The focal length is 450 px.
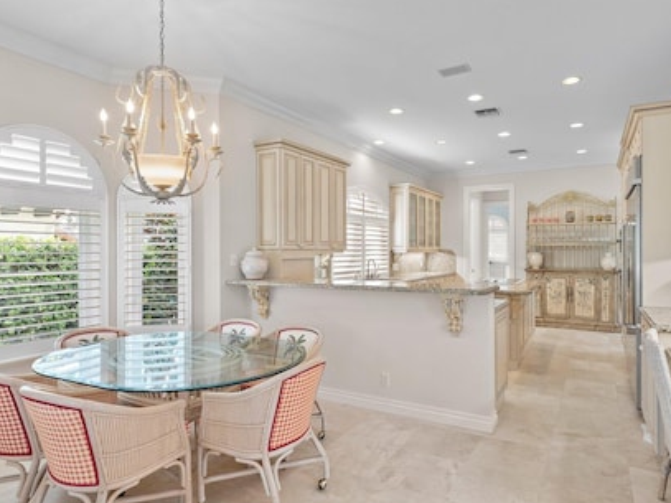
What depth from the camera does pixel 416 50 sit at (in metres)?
3.41

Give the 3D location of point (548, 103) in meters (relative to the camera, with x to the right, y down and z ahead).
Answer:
(2.22, -1.54, 4.49)

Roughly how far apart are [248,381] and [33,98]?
9.33 ft

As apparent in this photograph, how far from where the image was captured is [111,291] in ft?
12.9

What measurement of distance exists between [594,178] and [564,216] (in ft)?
2.58

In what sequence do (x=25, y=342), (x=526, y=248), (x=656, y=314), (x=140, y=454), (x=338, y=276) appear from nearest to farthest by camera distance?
(x=140, y=454), (x=656, y=314), (x=25, y=342), (x=338, y=276), (x=526, y=248)

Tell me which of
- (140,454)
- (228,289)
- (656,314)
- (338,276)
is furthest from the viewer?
(338,276)

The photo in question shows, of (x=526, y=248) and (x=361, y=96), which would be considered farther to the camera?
(x=526, y=248)

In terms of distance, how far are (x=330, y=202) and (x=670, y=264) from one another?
10.8 feet

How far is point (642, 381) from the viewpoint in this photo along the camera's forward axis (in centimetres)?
335

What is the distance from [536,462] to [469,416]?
0.67 meters

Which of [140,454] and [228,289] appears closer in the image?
[140,454]

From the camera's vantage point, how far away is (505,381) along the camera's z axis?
13.0 feet

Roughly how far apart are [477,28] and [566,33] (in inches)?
25.8

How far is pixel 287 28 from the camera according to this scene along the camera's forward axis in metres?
3.18

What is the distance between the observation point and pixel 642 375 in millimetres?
3345

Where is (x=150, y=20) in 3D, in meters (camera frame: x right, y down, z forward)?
(-1.26, -1.59, 3.15)

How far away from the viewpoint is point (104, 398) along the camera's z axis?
3023 millimetres

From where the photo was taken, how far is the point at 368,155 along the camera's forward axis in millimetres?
6716

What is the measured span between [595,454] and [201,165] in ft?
12.8

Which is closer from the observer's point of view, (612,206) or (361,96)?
(361,96)

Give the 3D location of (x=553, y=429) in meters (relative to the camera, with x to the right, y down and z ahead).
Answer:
(1.70, 1.39, 3.37)

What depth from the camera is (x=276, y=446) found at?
2.38 metres
